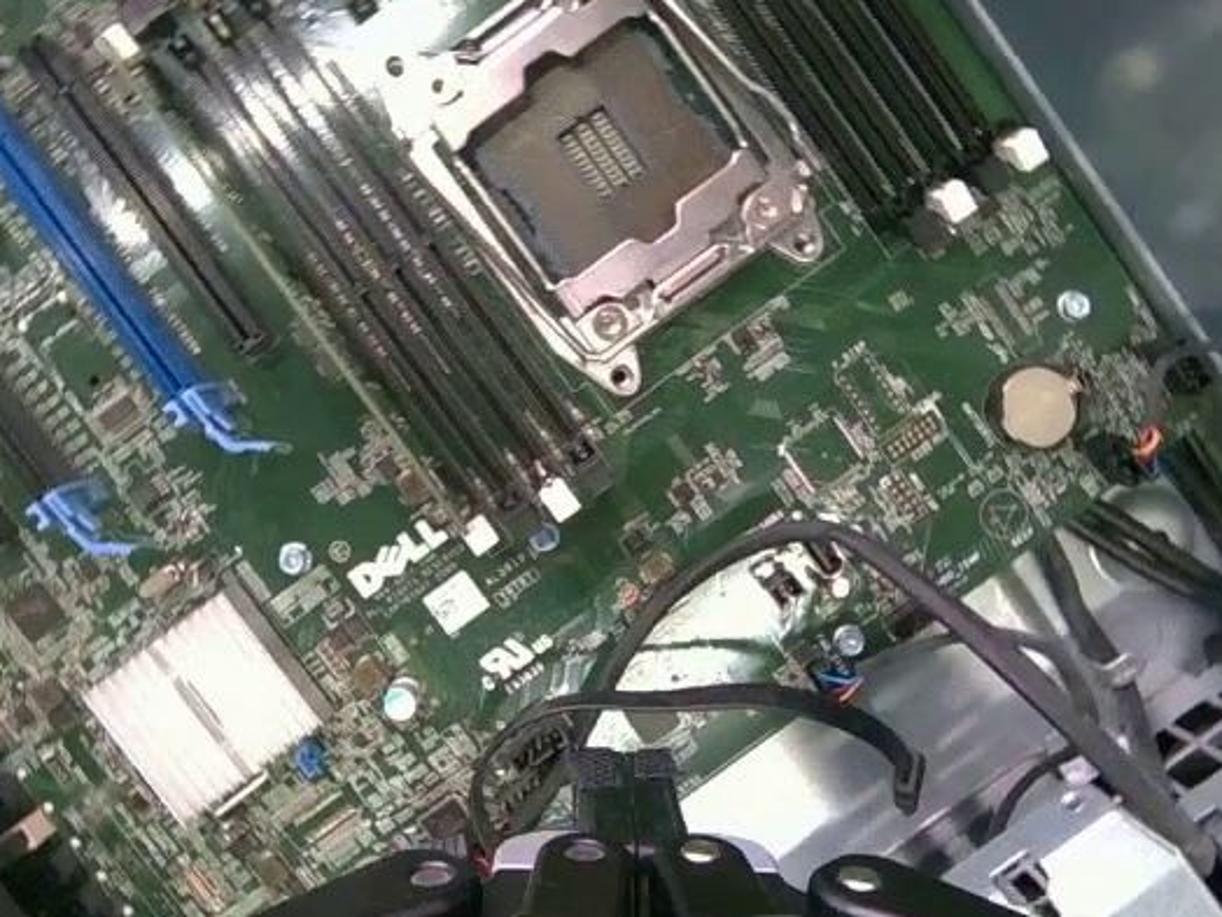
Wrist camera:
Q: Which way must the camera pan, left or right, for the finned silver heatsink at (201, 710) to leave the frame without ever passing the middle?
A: right
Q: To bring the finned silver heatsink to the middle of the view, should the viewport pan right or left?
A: left
